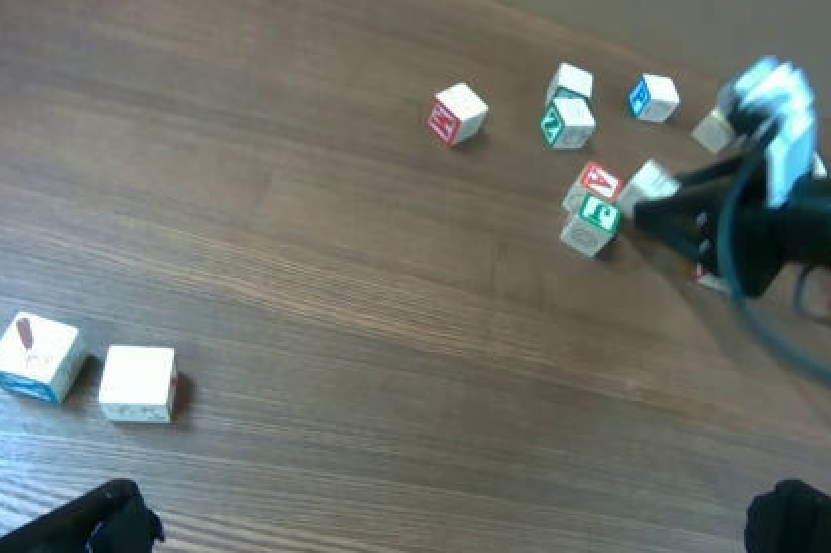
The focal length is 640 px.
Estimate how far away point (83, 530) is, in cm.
7.9
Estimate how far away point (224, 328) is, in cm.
36.7
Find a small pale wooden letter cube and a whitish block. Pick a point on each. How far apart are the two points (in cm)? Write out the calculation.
Small pale wooden letter cube: at (591, 226), depth ~ 45.8 cm
Whitish block: at (38, 354), depth ~ 30.1 cm
Offset across the image ~ 30.2 cm
Depth offset = 45.8 - 30.1 = 15.7 cm
Distance = sqrt(offset across the image**2 + depth offset**2) = sqrt(30.2**2 + 15.7**2) = 34.0 cm
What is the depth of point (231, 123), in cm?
44.2
